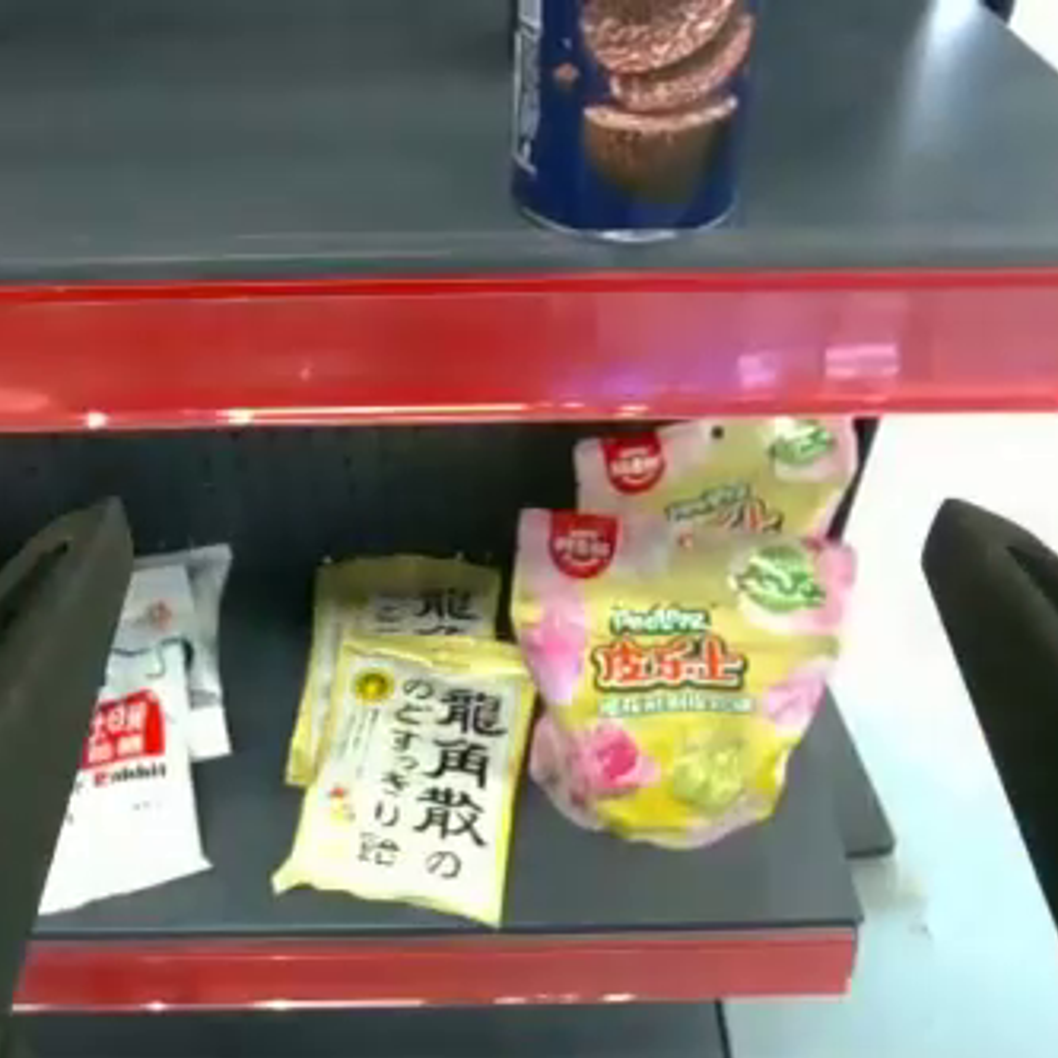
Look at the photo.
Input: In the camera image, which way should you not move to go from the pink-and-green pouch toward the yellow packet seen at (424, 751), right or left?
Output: right
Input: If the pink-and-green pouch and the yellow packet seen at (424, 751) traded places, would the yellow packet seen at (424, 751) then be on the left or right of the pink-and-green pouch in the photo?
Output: right
